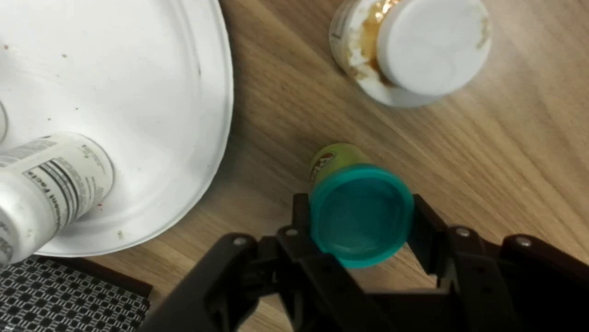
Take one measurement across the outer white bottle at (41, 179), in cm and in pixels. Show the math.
Actual size ~ 4.6 cm
Endpoints: (27, 143), (60, 229)
Apparent size = sqrt((60 - 27)**2 + (229 - 143)**2) = 92 px
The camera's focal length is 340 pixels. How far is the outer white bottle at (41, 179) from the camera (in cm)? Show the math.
Distance = focal length * actual size / apparent size = 340 * 4.6 / 92 = 17.0 cm
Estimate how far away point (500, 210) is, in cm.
21.6
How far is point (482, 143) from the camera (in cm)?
19.7
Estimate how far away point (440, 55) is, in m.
0.086
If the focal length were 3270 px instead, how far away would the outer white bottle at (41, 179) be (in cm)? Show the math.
Distance = focal length * actual size / apparent size = 3270 * 4.6 / 92 = 163.5 cm
